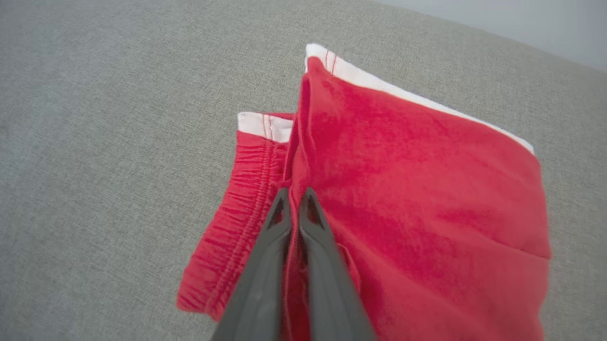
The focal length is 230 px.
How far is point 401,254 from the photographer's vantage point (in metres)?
0.12

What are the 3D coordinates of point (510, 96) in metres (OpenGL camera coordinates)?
(0.156, 0.069, -0.169)

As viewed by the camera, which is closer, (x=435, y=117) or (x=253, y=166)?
(x=253, y=166)

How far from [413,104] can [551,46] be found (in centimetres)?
18.6

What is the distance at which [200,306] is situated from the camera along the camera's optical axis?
109mm

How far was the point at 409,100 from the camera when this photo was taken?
158 millimetres

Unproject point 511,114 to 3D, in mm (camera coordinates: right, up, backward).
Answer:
(151, 53, -162)

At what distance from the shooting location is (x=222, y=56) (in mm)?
182

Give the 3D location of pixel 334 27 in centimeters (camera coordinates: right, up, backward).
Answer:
(2.6, 13.7, -19.5)

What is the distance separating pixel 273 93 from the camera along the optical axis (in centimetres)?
16.9

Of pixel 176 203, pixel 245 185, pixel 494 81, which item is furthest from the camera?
pixel 494 81

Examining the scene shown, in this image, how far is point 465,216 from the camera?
13.2cm

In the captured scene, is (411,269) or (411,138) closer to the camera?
(411,269)

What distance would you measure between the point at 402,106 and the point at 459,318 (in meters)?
0.13

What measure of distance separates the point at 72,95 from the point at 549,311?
35.5 centimetres

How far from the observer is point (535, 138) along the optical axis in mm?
155

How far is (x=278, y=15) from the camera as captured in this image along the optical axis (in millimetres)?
200

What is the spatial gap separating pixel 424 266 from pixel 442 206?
0.121 feet

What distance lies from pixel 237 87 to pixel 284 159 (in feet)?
0.27

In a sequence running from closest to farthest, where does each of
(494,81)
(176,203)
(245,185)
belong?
(245,185) → (176,203) → (494,81)

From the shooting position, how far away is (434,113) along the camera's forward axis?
15.3 cm

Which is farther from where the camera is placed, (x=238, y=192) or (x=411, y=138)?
(x=411, y=138)

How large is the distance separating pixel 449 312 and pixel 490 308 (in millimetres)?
27
